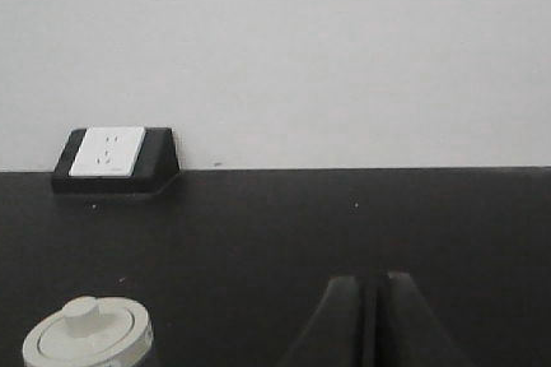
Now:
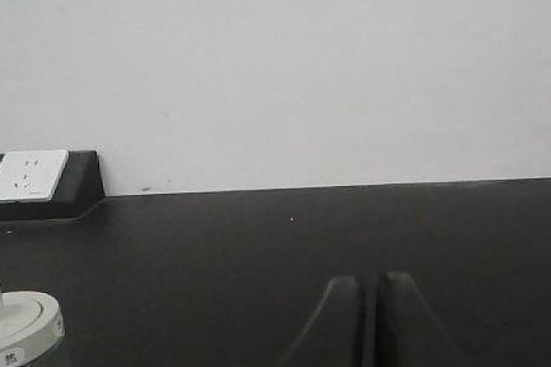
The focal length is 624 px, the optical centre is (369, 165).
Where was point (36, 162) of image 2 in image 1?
[116, 139]
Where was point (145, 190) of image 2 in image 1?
[217, 165]
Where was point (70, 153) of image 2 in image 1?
[147, 130]
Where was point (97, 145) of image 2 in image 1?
[171, 123]
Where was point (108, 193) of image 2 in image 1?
[183, 167]
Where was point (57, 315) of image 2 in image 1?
[148, 326]
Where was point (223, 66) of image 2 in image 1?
[291, 48]
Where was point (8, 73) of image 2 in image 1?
[88, 51]
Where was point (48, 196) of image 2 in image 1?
[129, 173]
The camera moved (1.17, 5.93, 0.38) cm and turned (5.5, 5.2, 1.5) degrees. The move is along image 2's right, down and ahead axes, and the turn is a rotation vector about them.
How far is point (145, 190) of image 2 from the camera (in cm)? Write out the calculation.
Same point in image 1: (217, 165)
Lens distortion: small
Corrected for the turn = (217, 165) rotated by (-5.5, -5.2, -1.5) degrees = (155, 231)
Disparity in y = 231 - 190 = 41 px
Pixels from centre = 231 - 165 = 66 px
Depth = (focal length × move down - pixels from centre × move ahead) / disparity = (624 × 5.93 - 66 × 0.38) / 41 = (3700.32 - 25.08) / 41 = 3675.24 / 41 = 89.6 cm
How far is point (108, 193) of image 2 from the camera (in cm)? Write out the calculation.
Same point in image 1: (183, 167)
Lens distortion: small
Corrected for the turn = (183, 167) rotated by (-5.5, -5.2, -1.5) degrees = (119, 234)
Disparity in y = 234 - 193 = 41 px
Pixels from centre = 234 - 165 = 69 px
Depth = (focal length × move down - pixels from centre × move ahead) / disparity = (624 × 5.93 - 69 × 0.38) / 41 = (3700.32 - 26.22) / 41 = 3674.1 / 41 = 89.6 cm
